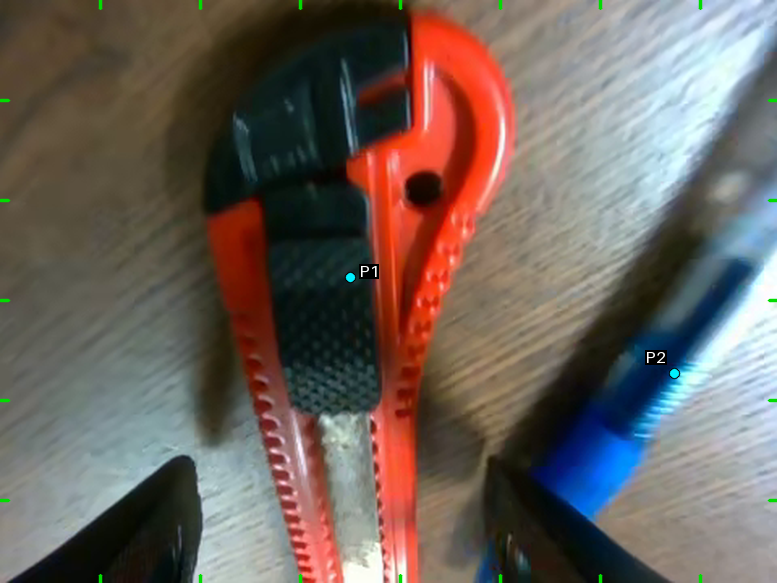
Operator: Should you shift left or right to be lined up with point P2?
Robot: right
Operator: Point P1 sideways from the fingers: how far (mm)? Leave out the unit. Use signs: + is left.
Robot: -1
